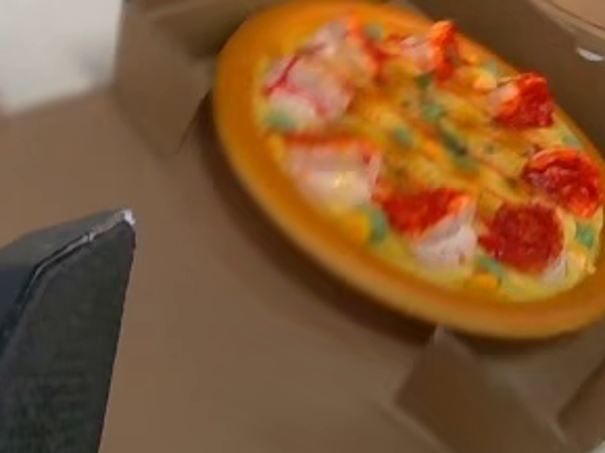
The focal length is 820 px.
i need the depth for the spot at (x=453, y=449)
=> The spot at (x=453, y=449) lies at roughly 0.248 metres from the camera.
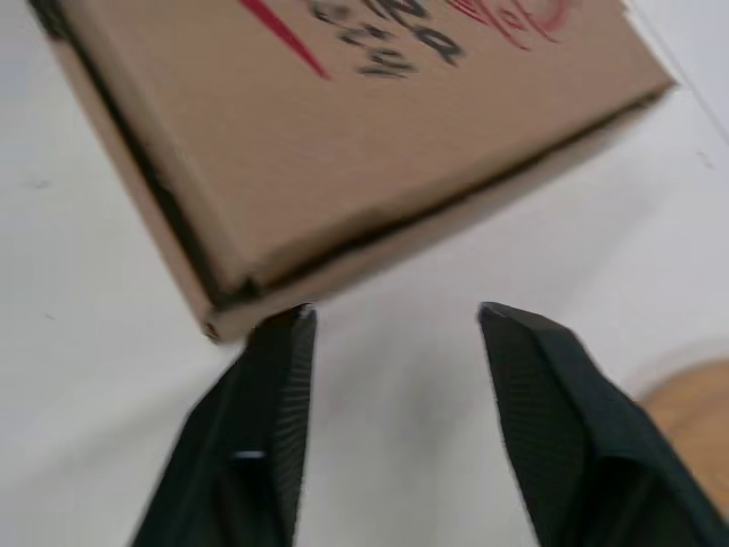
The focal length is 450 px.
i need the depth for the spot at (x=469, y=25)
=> The spot at (x=469, y=25) lies at roughly 0.133 metres from the camera.
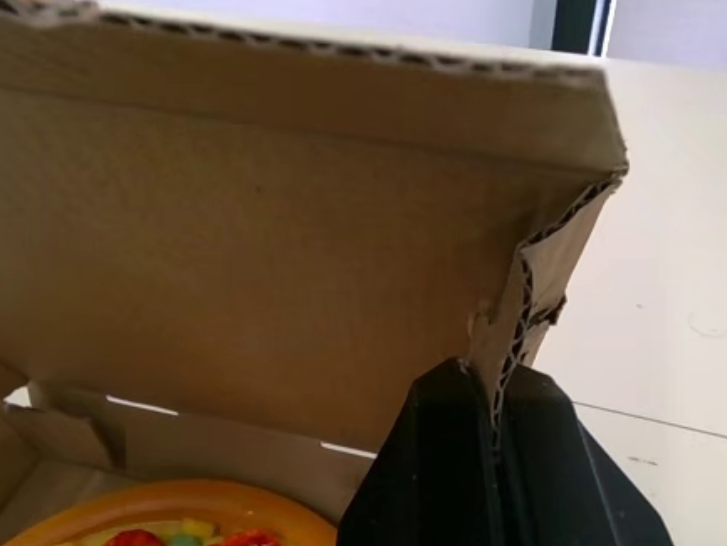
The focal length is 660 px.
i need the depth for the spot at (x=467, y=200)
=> The spot at (x=467, y=200) lies at roughly 0.077 metres from the camera.
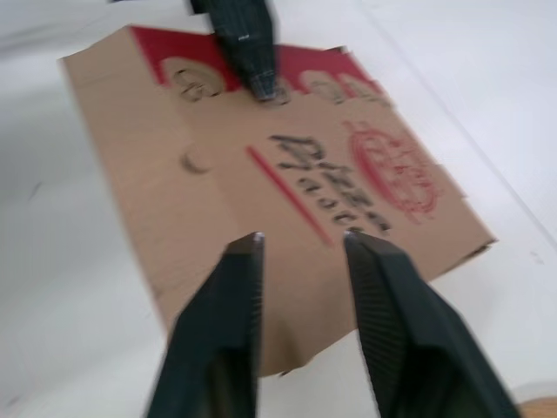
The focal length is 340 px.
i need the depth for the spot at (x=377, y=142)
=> The spot at (x=377, y=142) lies at roughly 0.209 metres from the camera.
